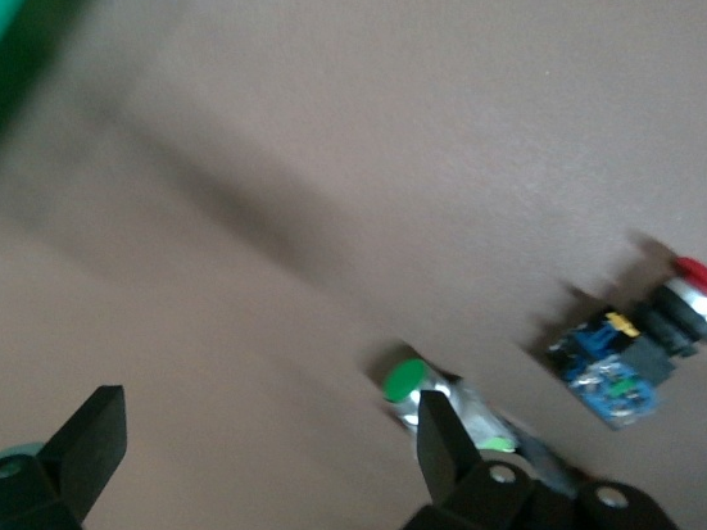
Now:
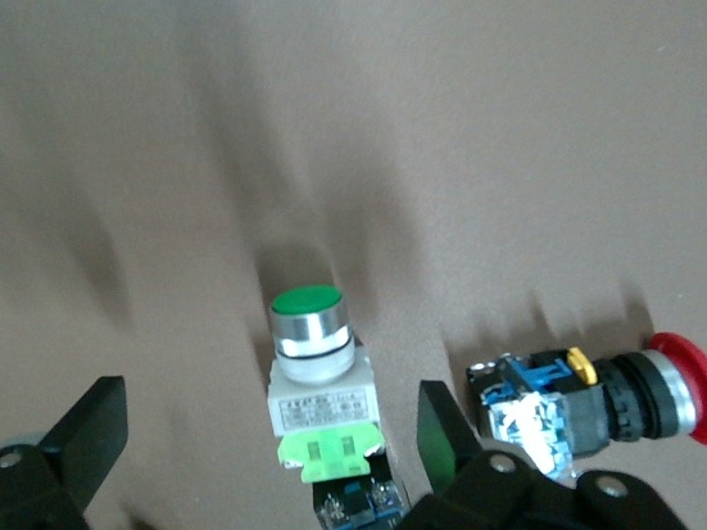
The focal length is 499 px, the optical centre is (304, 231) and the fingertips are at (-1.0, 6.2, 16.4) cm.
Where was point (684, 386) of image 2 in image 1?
[704, 301]
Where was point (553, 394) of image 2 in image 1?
[612, 357]
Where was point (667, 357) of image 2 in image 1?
[685, 280]
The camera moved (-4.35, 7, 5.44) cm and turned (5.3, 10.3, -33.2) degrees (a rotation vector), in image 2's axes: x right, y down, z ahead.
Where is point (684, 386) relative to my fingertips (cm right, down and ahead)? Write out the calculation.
Same point in image 1: (704, 301)
Lens distortion: small
Without the rotation = (704, 301) rotated by (-5.3, -10.3, 33.2) degrees = (484, 507)
Disparity in x = 484 - 684 = -200 px
Pixels from centre = 484 - 304 = 180 px
Depth = (focal length * move right - pixels from centre * move ahead) / disparity = (499 * (-4.35) - 180 * 5.44) / (-200) = (-2170.65 - 979.2) / (-200) = -3149.85 / (-200) = 15.7 cm
Right of the camera ≈ 12.1 cm
Down from the camera ≈ 5.0 cm
Offset = (right, down, depth) - fingertips = (12.1, 5.0, 15.7) - (-1.0, 6.2, 16.4) = (13.1, -1.2, -0.7) cm
Would the fingertips close on that exact spot? no
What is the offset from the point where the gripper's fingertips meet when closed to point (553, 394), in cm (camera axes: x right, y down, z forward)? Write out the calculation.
Same point in image 1: (612, 357)
Lens distortion: small
Without the rotation = (612, 357) rotated by (-5.3, -10.3, 33.2) degrees = (390, 515)
Disparity in x = 390 - 553 = -163 px
Pixels from centre = 390 - 304 = 86 px
Depth = (focal length * move right - pixels from centre * move ahead) / disparity = (499 * (-4.35) - 86 * 5.44) / (-163) = (-2170.65 - 467.84) / (-163) = -2638.49 / (-163) = 16.2 cm
Right of the camera ≈ 8.2 cm
Down from the camera ≈ 5.4 cm
Offset = (right, down, depth) - fingertips = (8.2, 5.4, 16.2) - (-1.0, 6.2, 16.4) = (9.2, -0.8, -0.2) cm
Would the fingertips close on that exact spot? no
